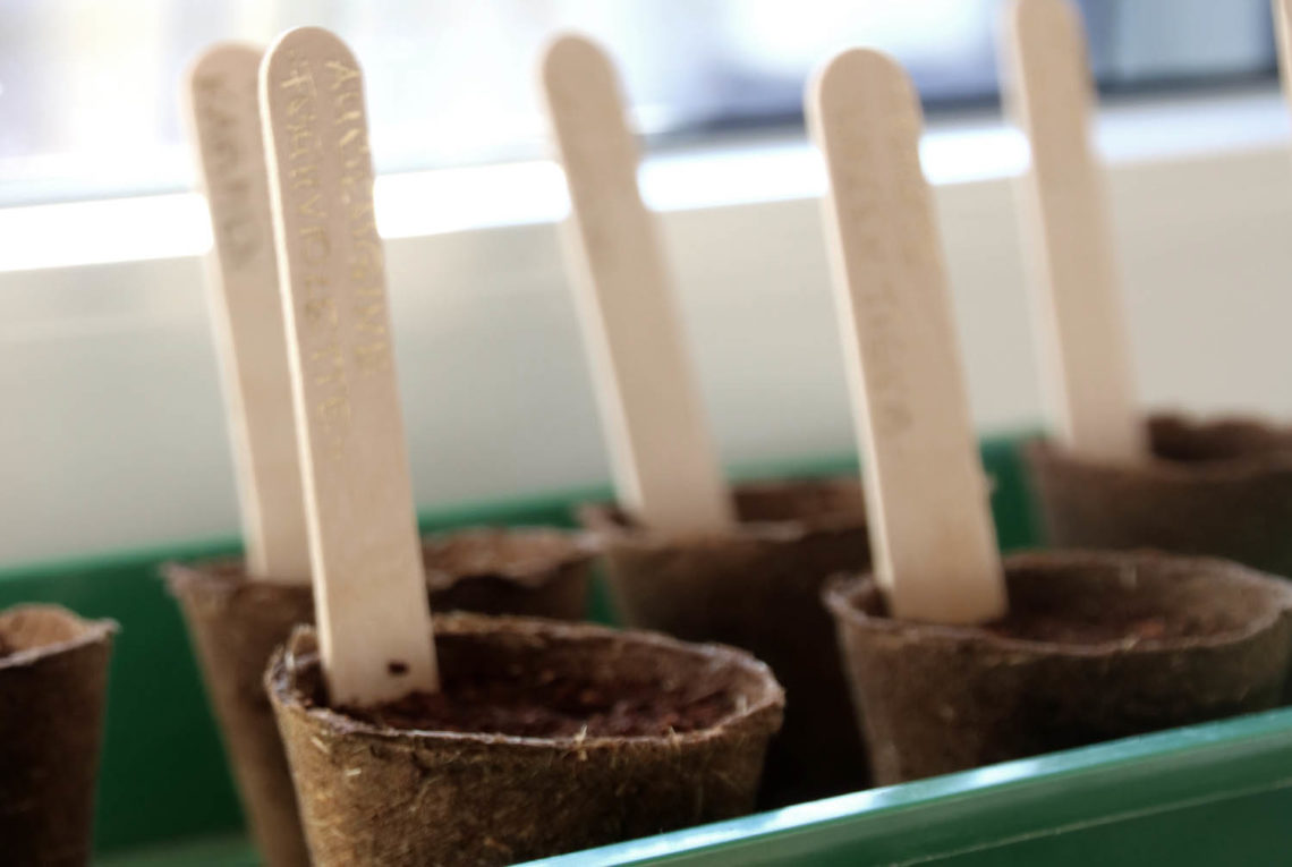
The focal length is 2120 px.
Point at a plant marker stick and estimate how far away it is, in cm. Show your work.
Position in the image: (342, 374)
Edge pixels: (306, 27), (384, 699)
Size in pixels = √((384 − 306)² + (699 − 27)²) = 677 px
Physical size ≈ 7.1 cm
Depth = focal length × physical size / size in pixels = 2120 × 7.1 / 677 = 22.2 cm
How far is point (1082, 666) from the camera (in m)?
0.23
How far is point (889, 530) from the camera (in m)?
0.26
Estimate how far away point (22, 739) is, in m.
0.23
